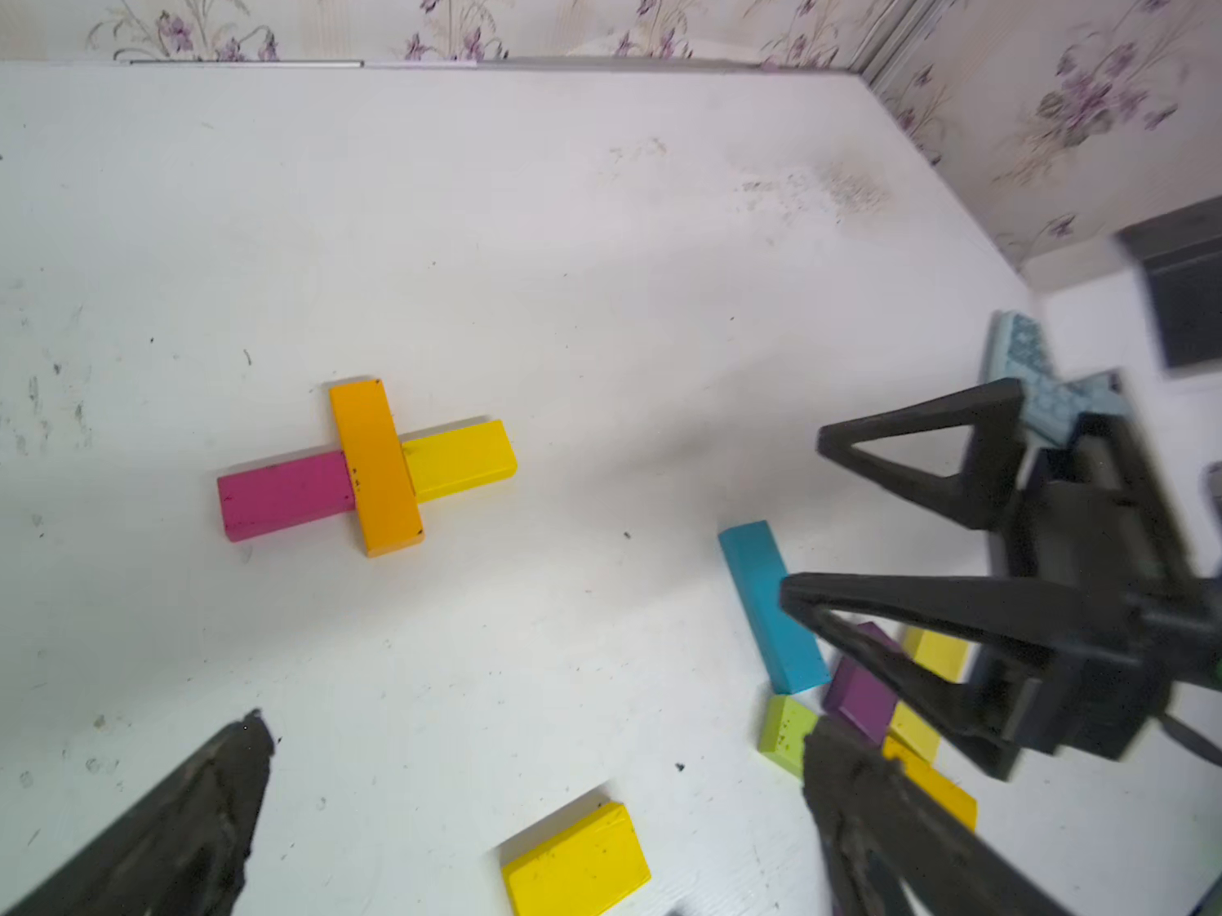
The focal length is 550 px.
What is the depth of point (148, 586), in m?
0.26
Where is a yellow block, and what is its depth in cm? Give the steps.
Pixel: (461, 458)
Edge pixels: (410, 473), (511, 444)
Size in the image = √((511 − 410)² + (473 − 444)²) = 105 px
Physical size ≈ 5.9 cm
Distance = focal length × physical size / size in the image = 550 × 5.9 / 105 = 30.9 cm
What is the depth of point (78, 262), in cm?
31.3
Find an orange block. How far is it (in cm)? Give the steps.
Pixel: (377, 466)
Edge pixels: (355, 379), (398, 549)
Size in the image = √((398 − 355)² + (549 − 379)²) = 175 px
Physical size ≈ 9.4 cm
Distance = focal length × physical size / size in the image = 550 × 9.4 / 175 = 29.5 cm
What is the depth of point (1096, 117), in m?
0.56
